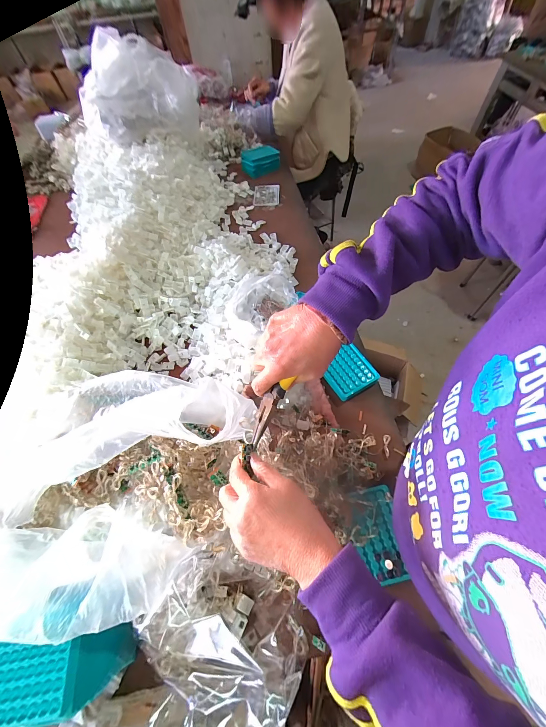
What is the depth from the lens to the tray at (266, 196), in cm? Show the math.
Edges: (253, 196), (279, 196)
Real span across the line of sight ≈ 9.6 cm
Span in the image = 279 − 253 = 26 px
Focal length ≈ 280 px
Depth = focal length × real span / span in the image = 280 × 9.6 / 26 = 103.4 cm
